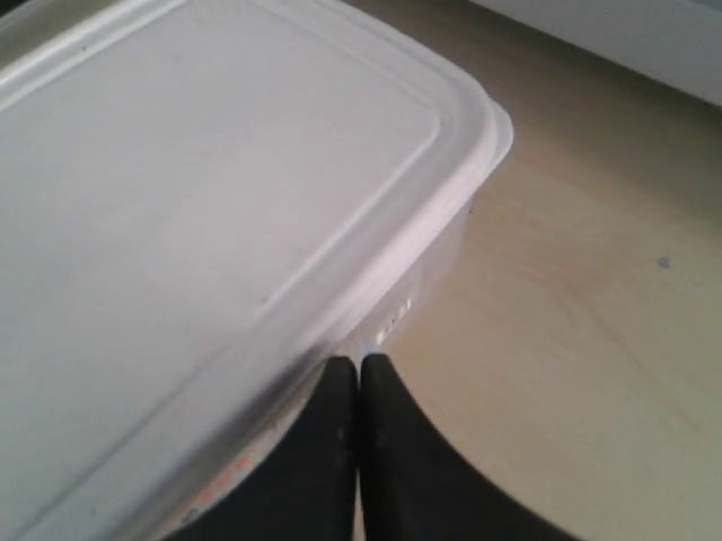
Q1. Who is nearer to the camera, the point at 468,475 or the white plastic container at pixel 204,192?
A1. the point at 468,475

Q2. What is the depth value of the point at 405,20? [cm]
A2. 28.3 centimetres

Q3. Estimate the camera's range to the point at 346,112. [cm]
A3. 15.6 centimetres

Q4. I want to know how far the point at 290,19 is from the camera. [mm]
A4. 179 millimetres

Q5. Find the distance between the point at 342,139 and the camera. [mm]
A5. 151 millimetres

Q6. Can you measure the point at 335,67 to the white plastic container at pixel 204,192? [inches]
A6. 2.2 inches

